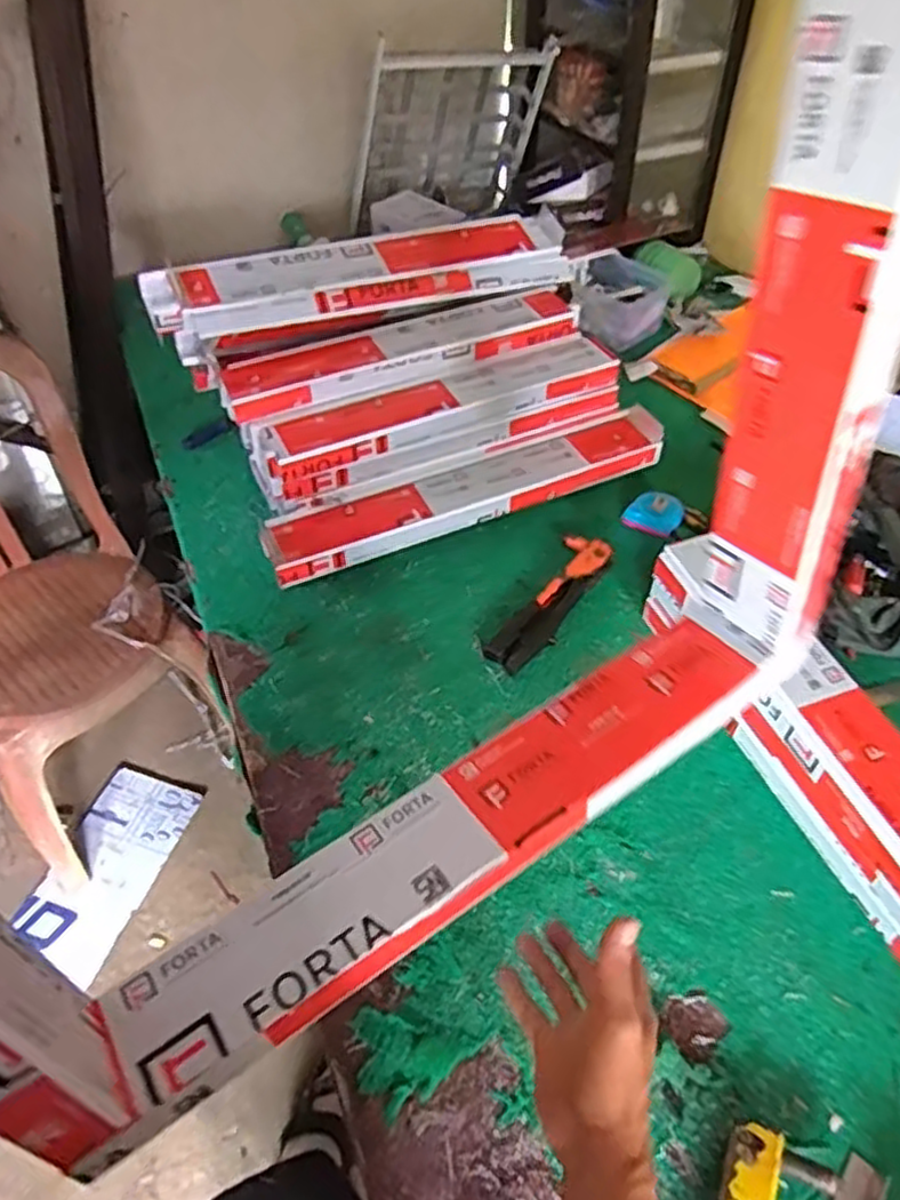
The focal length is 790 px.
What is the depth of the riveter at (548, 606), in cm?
102.7
